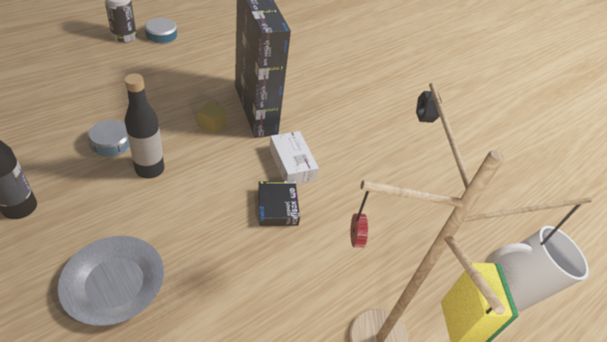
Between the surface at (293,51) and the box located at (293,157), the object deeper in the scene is the surface at (293,51).
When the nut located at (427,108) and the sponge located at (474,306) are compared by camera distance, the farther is the nut.
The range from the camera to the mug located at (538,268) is fifty-six centimetres.
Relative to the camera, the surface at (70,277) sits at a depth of seventy-six centimetres.
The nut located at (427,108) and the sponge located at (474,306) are twenty-seven centimetres apart.
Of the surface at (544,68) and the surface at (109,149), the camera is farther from the surface at (544,68).
